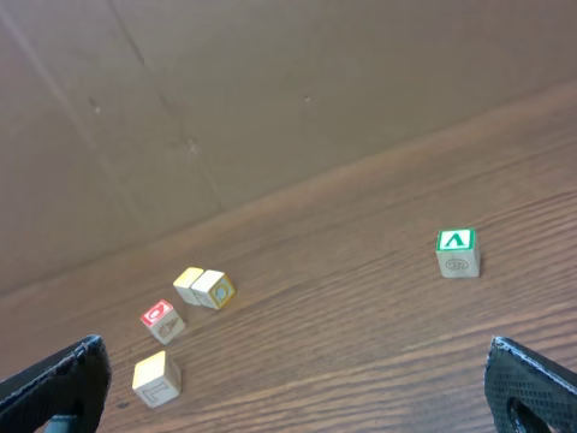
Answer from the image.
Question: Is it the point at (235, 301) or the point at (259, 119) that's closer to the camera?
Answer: The point at (235, 301).

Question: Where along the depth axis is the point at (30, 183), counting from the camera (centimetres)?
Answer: 64.0 cm.

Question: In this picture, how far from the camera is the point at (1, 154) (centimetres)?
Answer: 61.5 cm.

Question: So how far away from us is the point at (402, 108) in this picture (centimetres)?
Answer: 58.5 cm.

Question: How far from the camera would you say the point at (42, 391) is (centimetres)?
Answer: 7.1 cm.

